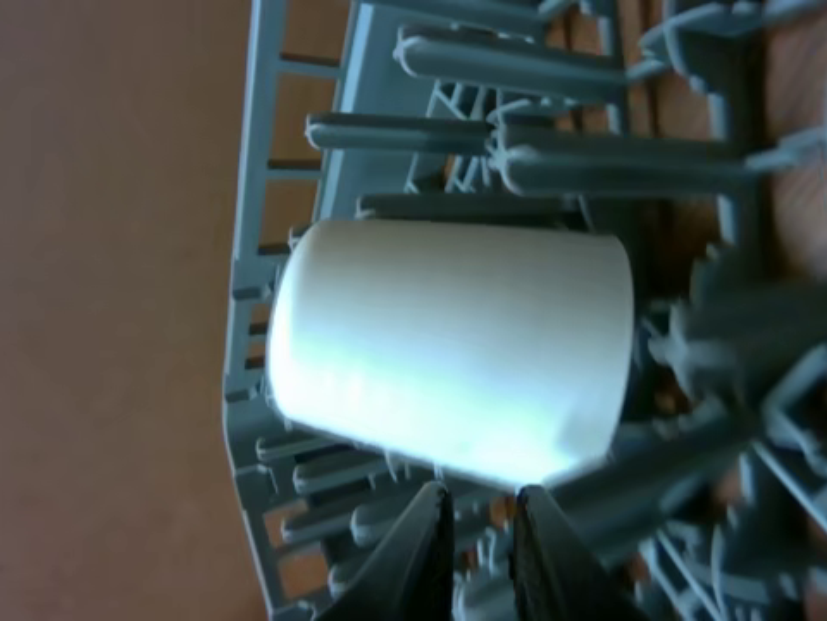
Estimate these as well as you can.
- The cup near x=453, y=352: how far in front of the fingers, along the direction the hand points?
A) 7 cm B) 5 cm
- B) 5 cm
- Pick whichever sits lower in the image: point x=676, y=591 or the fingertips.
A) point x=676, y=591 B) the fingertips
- A) point x=676, y=591
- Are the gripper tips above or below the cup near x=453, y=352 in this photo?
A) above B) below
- B) below
